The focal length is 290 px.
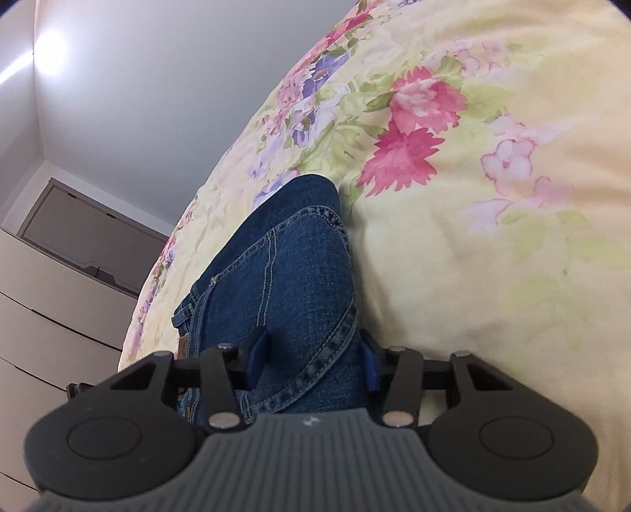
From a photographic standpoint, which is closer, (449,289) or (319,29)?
(449,289)

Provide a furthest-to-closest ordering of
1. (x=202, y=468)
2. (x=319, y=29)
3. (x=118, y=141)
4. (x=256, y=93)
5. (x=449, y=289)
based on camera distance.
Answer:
(x=118, y=141) → (x=256, y=93) → (x=319, y=29) → (x=449, y=289) → (x=202, y=468)

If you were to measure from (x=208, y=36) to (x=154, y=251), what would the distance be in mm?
2309

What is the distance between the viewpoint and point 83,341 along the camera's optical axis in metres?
1.591

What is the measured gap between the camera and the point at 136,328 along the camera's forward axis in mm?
883

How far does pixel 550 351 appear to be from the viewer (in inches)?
2.69

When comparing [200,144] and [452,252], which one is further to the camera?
[200,144]

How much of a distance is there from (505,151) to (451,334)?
8.4cm

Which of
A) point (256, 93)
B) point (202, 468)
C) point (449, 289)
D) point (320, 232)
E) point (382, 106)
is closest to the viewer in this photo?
point (202, 468)

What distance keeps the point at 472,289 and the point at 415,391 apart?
5.5 cm

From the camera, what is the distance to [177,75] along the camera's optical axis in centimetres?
154.2

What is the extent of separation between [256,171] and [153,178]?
8.612ft

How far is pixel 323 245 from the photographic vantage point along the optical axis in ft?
0.485

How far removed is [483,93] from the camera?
12.1 centimetres

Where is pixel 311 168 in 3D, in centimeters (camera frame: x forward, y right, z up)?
(24.8, 0.0, 8.5)

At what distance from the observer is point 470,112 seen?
5.00 inches

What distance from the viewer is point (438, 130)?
0.473 feet

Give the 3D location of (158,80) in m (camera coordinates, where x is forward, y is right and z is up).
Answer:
(1.565, -1.075, 1.302)

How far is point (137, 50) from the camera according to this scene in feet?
4.357

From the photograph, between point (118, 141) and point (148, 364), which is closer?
point (148, 364)

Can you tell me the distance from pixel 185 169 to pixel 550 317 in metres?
2.708

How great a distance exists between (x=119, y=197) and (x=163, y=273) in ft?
8.929

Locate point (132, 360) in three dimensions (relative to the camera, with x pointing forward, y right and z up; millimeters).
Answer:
(758, -554, -294)
